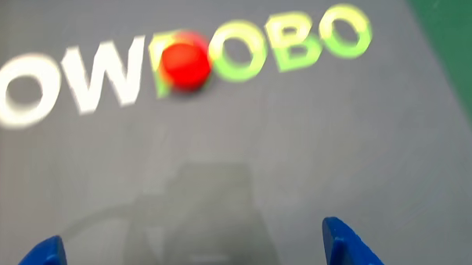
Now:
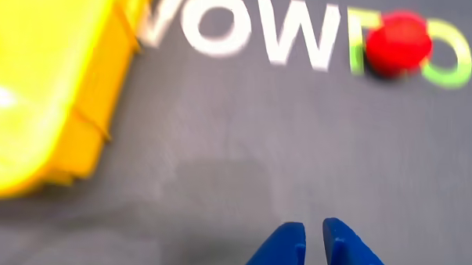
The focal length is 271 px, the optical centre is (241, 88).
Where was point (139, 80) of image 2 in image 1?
out of view
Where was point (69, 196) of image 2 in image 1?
out of view
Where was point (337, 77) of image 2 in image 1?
[148, 106]
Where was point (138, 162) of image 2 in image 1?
out of view
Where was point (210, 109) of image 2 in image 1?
[32, 178]
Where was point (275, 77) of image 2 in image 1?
[92, 125]
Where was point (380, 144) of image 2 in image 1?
[193, 150]
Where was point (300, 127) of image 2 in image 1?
[121, 163]
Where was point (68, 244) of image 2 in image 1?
out of view
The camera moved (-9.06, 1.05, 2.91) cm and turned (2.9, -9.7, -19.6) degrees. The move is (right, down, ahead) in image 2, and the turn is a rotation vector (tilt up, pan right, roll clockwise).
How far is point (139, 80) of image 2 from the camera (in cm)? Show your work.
Match in image 1: out of view, so can't triangulate
Depth ≈ 15.4 cm
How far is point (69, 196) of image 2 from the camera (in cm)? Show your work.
Match in image 1: out of view, so can't triangulate
Depth ≈ 12.8 cm
